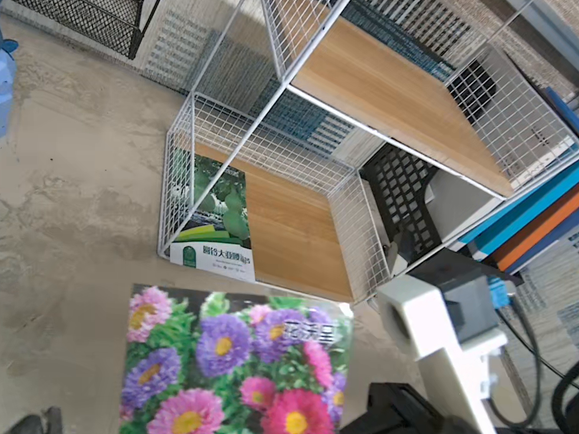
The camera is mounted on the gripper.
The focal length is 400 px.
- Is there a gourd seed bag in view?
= Yes
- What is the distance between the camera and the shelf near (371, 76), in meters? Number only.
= 0.385
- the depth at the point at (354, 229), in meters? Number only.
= 0.711
